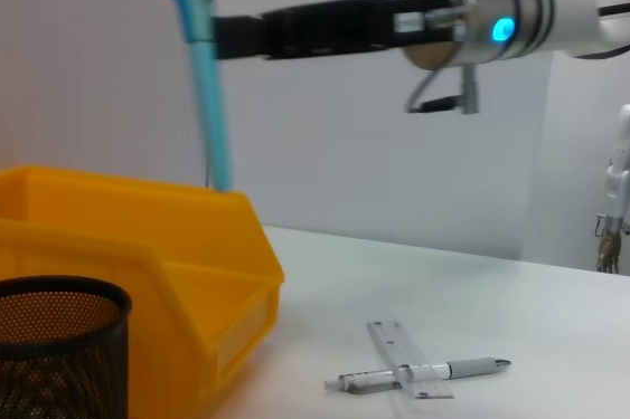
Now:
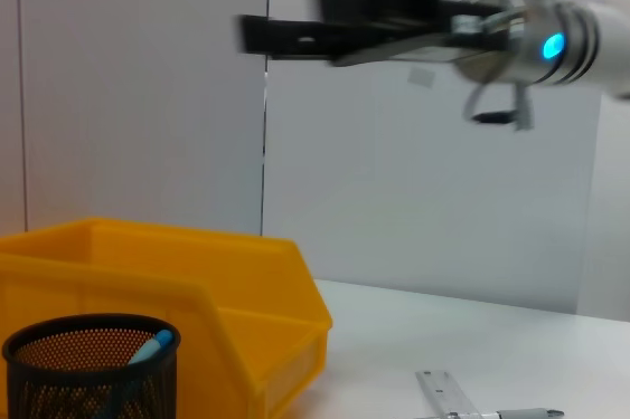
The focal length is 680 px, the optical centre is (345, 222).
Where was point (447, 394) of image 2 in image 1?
[397, 346]
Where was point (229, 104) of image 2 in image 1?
[172, 42]
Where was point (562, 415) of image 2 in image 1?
[509, 364]
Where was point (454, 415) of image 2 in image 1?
[406, 367]
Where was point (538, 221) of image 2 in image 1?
[487, 169]
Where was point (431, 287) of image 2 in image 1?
[380, 234]
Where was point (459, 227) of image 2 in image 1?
[409, 174]
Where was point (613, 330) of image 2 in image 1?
[556, 276]
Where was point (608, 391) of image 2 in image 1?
[551, 339]
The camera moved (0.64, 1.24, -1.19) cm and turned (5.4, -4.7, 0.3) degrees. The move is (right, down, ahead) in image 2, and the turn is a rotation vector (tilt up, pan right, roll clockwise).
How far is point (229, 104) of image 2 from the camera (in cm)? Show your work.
Match in image 1: (172, 42)
Lens distortion: small
With the camera's turn undone = (172, 42) rotated by (-5.4, 4.7, -0.3) degrees = (232, 112)
Parallax in y = 112 - 104 = 8 px, too small to triangulate
Depth ≈ 77.8 cm
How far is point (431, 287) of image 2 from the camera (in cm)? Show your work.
Match in image 1: (380, 234)
Lens distortion: small
With the camera's turn undone = (380, 234) rotated by (-5.4, 4.7, -0.3) degrees = (437, 298)
Parallax in y = 298 - 287 = 11 px
Pixels from centre = 298 - 222 = 76 px
Depth = (focal length × move down - pixels from centre × move ahead) / parallax = (680 × 1.24 - 76 × (-1.19)) / 11 = (843.2 - (-90.44)) / 11 = 933.64 / 11 = 84.9 cm
